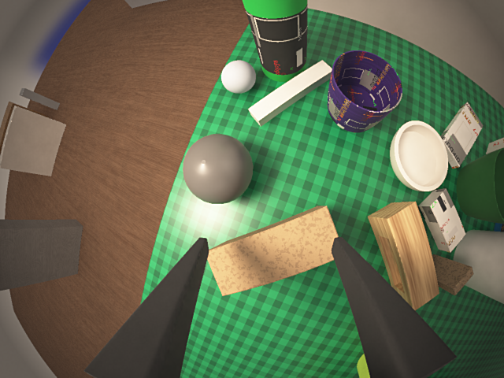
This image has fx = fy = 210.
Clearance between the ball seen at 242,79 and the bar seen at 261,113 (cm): 2.1
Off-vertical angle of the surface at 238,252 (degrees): 90
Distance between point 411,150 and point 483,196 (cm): 10.2
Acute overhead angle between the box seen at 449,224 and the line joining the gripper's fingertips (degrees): 55
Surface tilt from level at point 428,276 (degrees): 0
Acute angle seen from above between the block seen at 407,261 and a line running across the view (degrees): 66
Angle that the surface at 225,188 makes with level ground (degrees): 51
